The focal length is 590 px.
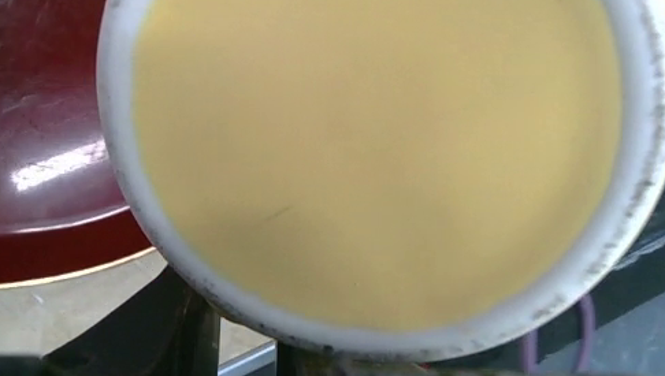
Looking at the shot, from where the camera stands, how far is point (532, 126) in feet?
0.250

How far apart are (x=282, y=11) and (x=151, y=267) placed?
8.75 inches

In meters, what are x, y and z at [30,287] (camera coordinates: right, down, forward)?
(-0.133, 0.044, 0.252)

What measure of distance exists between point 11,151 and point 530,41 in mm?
214

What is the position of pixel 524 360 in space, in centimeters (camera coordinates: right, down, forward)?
(12.4, 11.1, 40.3)

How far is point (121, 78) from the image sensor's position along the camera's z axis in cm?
7.9

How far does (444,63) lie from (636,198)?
3.0 cm

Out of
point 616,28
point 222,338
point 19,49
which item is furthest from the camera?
point 222,338

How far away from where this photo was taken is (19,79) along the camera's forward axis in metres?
0.215

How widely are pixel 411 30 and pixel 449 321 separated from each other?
3.9 centimetres

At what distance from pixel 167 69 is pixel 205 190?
18 mm

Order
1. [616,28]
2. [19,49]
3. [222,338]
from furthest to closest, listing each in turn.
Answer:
[222,338] → [19,49] → [616,28]

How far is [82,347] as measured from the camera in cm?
7.7

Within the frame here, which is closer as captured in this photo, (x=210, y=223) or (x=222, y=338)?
(x=210, y=223)

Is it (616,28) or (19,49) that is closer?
(616,28)

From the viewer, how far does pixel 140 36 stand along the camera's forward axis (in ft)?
0.251

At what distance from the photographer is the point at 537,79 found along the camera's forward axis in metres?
0.075

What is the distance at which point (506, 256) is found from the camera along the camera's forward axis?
8.0 cm

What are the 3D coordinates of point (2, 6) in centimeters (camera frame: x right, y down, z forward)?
(-12.2, -6.7, 20.3)

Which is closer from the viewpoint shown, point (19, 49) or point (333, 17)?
point (333, 17)

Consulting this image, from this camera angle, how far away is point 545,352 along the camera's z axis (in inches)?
16.27

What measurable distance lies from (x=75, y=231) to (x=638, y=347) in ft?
1.349

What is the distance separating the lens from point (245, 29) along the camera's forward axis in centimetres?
7.6
